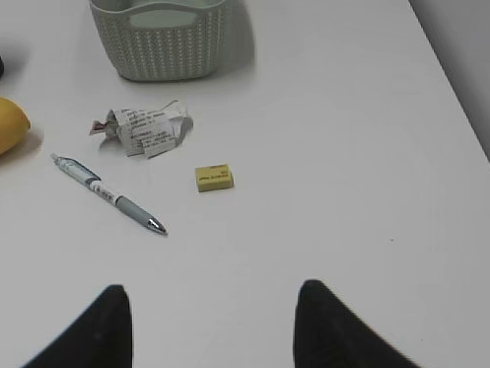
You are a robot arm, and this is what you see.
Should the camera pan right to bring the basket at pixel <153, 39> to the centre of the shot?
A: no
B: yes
A

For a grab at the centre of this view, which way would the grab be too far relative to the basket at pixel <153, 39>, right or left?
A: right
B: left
A

